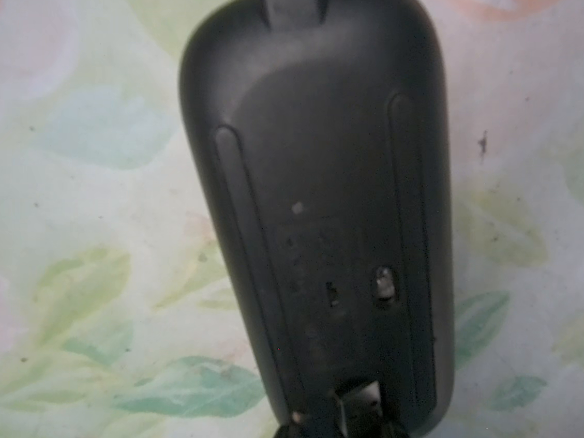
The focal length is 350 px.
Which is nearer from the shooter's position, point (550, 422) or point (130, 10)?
point (130, 10)

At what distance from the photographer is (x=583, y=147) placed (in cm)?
9.2

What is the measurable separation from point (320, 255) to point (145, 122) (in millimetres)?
58

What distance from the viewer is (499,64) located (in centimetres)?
8.8

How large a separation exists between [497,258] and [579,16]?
6.3 cm

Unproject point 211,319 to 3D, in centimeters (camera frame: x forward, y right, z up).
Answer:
(11.0, -2.4, -2.9)

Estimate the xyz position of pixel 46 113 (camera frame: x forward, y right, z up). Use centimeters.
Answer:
(9.6, -6.1, 2.4)

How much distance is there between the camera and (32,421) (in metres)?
0.12

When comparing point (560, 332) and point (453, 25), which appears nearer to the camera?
point (453, 25)

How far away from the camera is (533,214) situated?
97 millimetres

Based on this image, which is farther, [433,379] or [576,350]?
[576,350]

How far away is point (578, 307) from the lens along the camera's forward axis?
0.345 ft

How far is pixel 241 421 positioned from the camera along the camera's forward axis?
0.12 meters

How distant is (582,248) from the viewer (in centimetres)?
10.0

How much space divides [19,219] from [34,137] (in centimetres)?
2.2

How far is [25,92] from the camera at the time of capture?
0.10m

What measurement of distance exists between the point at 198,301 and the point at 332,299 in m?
0.05
